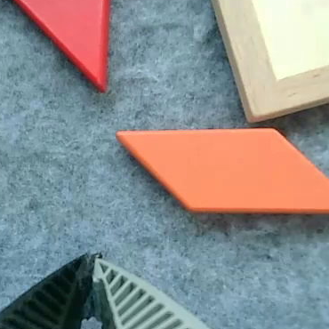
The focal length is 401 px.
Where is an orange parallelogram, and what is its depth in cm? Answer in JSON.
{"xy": [236, 172], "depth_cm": 12.0}
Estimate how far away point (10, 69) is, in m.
0.143
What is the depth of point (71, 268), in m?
0.120
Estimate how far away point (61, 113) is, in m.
0.139
